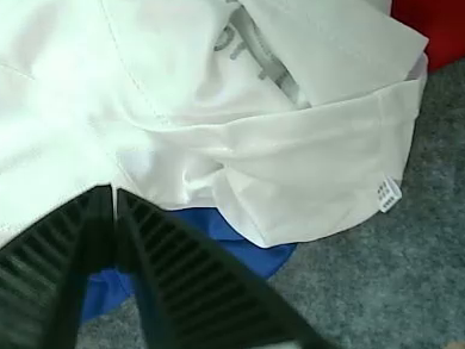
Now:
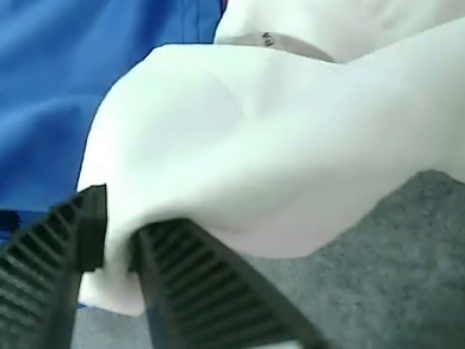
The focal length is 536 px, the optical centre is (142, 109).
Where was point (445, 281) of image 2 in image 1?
out of view
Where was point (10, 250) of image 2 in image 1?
on the gripper
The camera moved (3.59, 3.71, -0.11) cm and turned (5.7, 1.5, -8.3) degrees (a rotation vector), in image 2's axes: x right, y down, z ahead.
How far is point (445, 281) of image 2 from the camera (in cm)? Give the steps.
Same point in image 1: out of view, so can't triangulate
Depth ~ 22.2 cm
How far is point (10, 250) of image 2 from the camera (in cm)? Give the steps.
Same point in image 1: it moves with the camera, so can't triangulate
Depth ~ 10.4 cm
